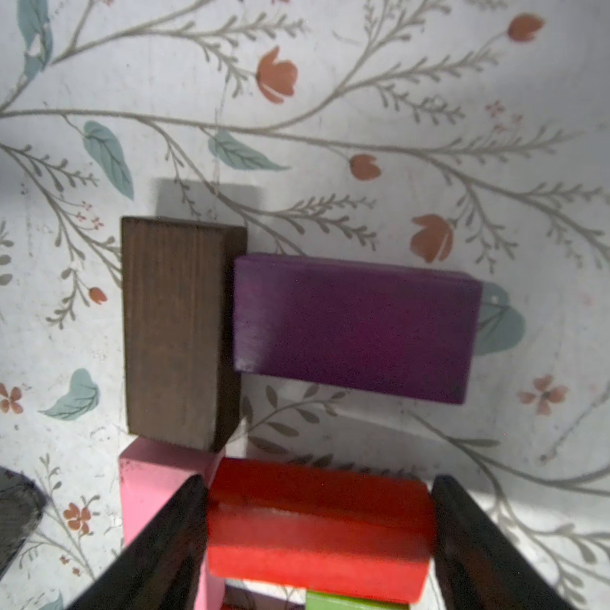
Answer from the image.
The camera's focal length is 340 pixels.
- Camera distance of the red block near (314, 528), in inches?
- 3.5 in from the camera.
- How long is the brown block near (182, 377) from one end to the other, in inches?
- Maybe 2.3 in.
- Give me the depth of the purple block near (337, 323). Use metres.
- It's roughly 0.083 m from the lens.
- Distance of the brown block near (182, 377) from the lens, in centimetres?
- Around 9.4 cm.
